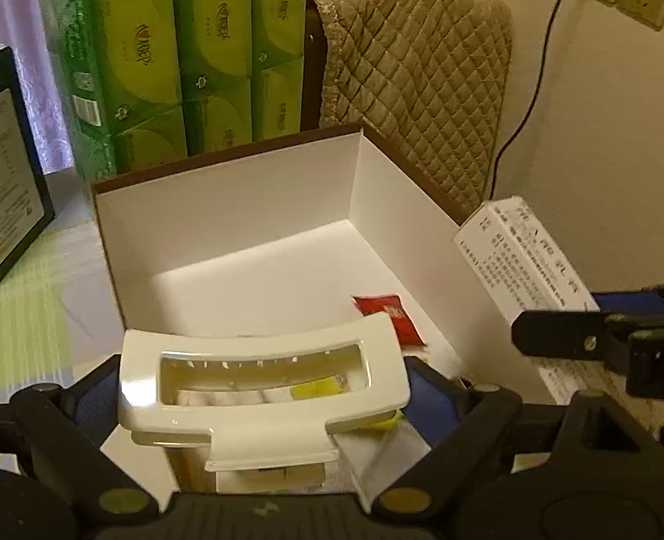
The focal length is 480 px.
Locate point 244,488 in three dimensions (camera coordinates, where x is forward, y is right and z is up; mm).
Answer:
(127, -23, -63)

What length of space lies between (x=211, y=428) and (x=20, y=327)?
33.4cm

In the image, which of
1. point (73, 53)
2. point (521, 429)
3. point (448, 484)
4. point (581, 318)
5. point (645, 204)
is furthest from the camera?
point (645, 204)

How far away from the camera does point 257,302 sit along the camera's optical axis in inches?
16.37

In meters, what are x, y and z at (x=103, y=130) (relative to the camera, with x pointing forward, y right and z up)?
(0.343, -0.180, 0.111)

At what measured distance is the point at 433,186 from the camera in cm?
37.7

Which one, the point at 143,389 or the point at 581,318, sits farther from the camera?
the point at 581,318

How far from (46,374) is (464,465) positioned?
0.37m

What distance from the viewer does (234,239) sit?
437mm

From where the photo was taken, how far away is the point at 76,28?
28.1 cm

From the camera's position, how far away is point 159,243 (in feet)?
1.29

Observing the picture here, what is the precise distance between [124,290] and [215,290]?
0.270 feet

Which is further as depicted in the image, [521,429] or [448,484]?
[521,429]

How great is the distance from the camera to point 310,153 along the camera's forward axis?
0.41m

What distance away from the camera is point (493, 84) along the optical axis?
758mm

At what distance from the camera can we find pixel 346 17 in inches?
20.62

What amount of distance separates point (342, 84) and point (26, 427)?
58.6cm

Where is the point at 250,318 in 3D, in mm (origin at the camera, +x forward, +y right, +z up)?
(403, -68, -41)

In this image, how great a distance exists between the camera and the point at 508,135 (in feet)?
2.77

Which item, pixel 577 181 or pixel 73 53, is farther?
pixel 577 181

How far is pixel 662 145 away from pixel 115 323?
2.491 ft

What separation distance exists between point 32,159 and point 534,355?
0.45 m

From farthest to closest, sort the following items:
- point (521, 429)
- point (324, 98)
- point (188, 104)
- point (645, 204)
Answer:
point (645, 204) > point (324, 98) > point (188, 104) > point (521, 429)
